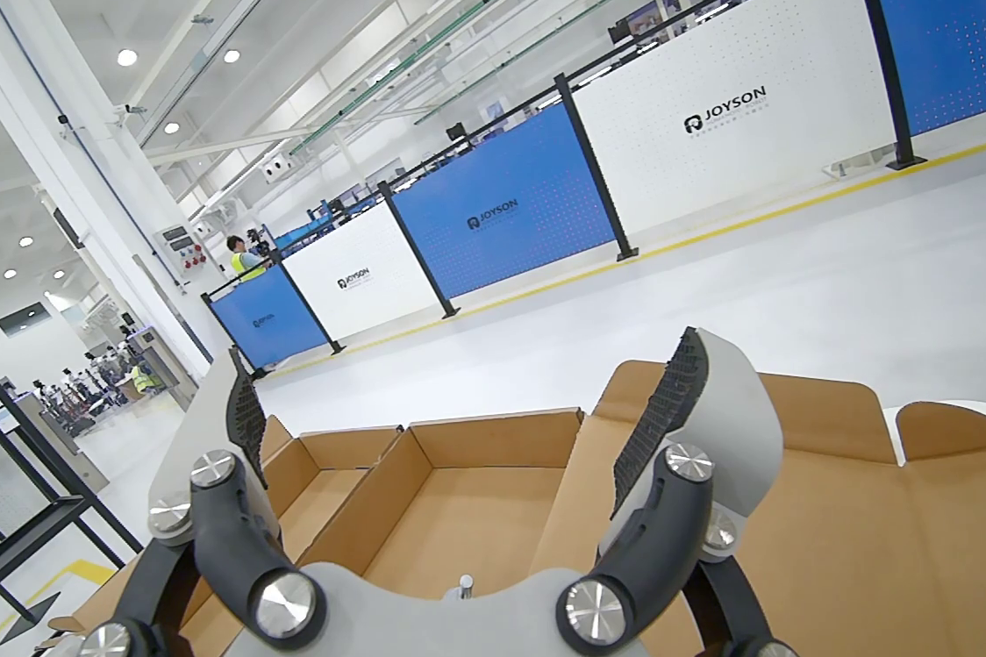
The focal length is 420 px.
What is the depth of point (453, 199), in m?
2.654
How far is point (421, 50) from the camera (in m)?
4.575
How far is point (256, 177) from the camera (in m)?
4.866
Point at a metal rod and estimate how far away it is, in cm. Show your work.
Position in the image: (627, 252)
Endpoints: (562, 74), (628, 257)
Apparent size = sqrt((628 - 562)^2 + (257 - 74)^2) = 195 px
Physical size ≈ 108.7 cm
Depth = focal length * physical size / apparent size = 420 * 108.7 / 195 = 234.1 cm
